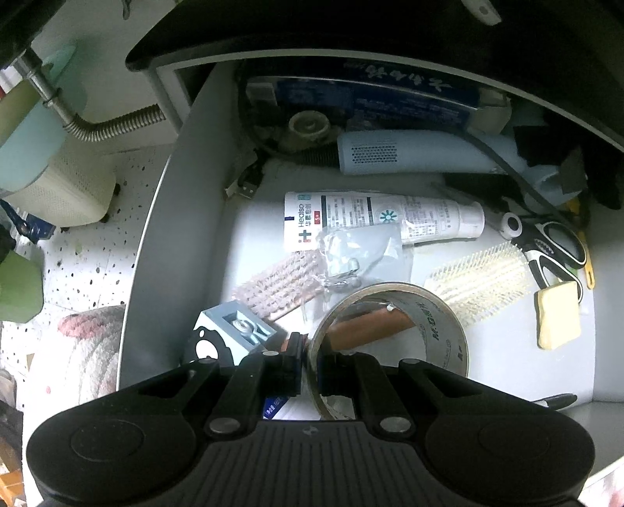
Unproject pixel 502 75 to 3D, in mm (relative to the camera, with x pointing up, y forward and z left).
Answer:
(110, 106, -102)

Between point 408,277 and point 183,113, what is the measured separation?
212 millimetres

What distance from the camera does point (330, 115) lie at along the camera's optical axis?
0.24 metres

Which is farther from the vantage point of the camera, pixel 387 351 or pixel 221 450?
pixel 387 351

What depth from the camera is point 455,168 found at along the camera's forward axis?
219 mm

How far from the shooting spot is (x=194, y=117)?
163 mm

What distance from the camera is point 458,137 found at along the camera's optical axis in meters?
0.20

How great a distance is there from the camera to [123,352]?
117mm

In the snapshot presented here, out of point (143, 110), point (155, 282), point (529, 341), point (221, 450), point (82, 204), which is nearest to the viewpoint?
point (221, 450)

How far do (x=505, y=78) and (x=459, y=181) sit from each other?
0.13 metres

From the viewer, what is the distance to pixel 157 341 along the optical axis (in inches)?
5.94

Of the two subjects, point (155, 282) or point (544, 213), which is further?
point (544, 213)

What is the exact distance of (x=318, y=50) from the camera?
112 millimetres

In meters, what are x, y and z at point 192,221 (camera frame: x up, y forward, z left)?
(0.037, 0.187, 0.089)

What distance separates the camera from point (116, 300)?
0.69 metres

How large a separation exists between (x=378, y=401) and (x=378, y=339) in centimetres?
14.0

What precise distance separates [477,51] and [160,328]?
0.25 meters

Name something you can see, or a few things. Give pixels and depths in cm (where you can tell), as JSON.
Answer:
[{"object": "open grey drawer", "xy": [156, 250], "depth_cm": 14.5}, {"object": "brown stick", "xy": [374, 322], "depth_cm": 19.9}, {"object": "clear tape roll", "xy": [437, 312]}, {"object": "grey-blue block", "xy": [234, 332], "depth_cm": 16.6}, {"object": "white toothpaste tube", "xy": [382, 218], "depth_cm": 21.5}, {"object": "cream comb", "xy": [480, 285], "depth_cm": 21.4}]
